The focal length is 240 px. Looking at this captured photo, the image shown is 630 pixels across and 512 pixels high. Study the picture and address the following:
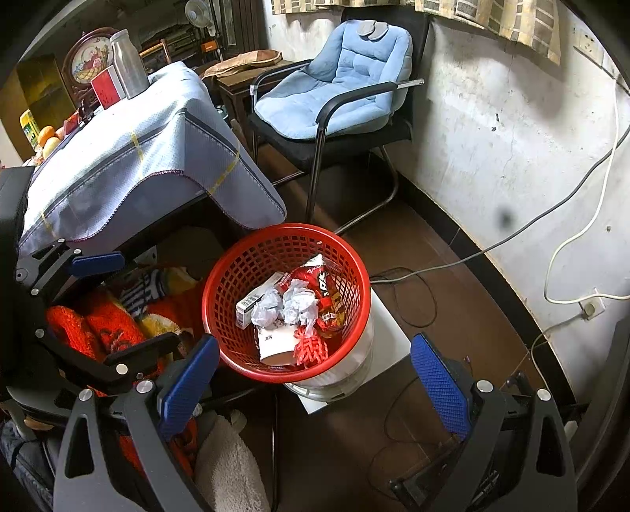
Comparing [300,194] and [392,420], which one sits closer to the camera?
[392,420]

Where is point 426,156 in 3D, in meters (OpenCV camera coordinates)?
(0.436, -0.448, 0.820)

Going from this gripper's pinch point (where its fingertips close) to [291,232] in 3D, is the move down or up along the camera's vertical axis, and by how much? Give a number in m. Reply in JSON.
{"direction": "up", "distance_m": 0.088}

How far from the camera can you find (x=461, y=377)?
2.85 inches

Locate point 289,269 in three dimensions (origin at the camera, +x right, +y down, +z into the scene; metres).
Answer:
(-0.045, 0.001, 0.397)

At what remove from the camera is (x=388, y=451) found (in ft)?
1.98

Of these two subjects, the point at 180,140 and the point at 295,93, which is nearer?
the point at 180,140

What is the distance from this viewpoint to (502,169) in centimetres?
54.3

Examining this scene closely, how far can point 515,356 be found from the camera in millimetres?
681

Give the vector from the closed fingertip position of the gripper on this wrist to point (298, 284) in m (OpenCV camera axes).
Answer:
(-0.023, -0.016, 0.169)

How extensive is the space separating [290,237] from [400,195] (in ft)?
3.02

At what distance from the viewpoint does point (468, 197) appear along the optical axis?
0.74 m

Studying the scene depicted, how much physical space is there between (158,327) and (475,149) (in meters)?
0.95

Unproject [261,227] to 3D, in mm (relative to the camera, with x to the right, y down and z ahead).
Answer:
(-78, -58, 330)

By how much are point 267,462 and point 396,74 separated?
129.5 centimetres

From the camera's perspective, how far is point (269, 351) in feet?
1.02

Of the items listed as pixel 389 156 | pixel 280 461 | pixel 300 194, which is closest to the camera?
pixel 280 461

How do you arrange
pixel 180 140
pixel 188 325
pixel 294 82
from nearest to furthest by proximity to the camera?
pixel 180 140 → pixel 188 325 → pixel 294 82

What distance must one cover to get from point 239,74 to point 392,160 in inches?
43.26

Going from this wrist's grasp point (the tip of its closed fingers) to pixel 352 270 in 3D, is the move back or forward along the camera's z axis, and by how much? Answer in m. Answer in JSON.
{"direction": "forward", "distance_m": 0.180}

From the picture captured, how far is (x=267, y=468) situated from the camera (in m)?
0.59

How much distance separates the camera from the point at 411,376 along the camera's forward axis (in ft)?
2.37

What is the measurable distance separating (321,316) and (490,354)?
0.82m

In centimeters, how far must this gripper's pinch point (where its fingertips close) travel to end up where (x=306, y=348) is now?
17.1

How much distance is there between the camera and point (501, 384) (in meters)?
0.64

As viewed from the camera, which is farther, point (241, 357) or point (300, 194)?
point (300, 194)

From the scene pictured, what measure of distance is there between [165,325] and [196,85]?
0.35 m
